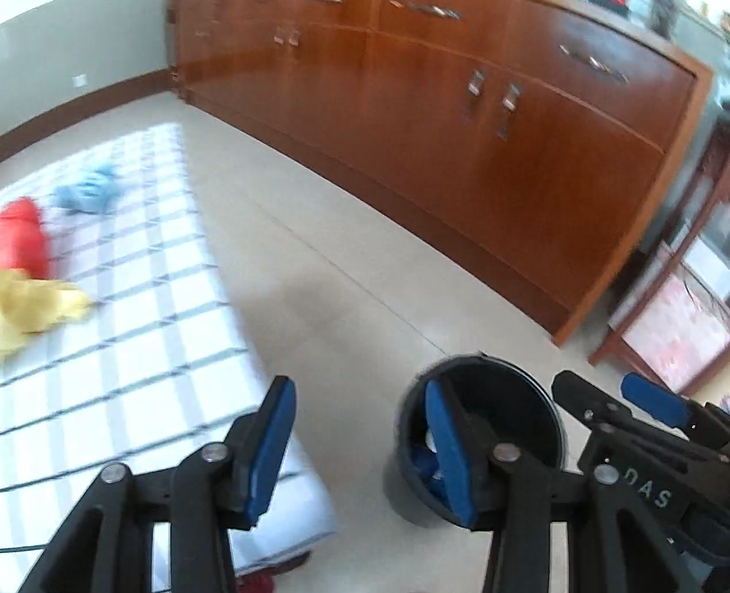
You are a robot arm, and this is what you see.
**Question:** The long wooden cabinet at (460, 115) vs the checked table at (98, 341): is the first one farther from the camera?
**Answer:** yes

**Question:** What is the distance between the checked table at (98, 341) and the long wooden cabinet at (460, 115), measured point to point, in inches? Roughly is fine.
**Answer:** 32 in

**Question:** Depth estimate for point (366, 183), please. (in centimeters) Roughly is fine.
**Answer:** 108 cm

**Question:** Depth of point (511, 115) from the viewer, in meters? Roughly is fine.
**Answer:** 0.64 m

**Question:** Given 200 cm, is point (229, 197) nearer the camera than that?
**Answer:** yes

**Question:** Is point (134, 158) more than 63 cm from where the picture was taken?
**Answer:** no

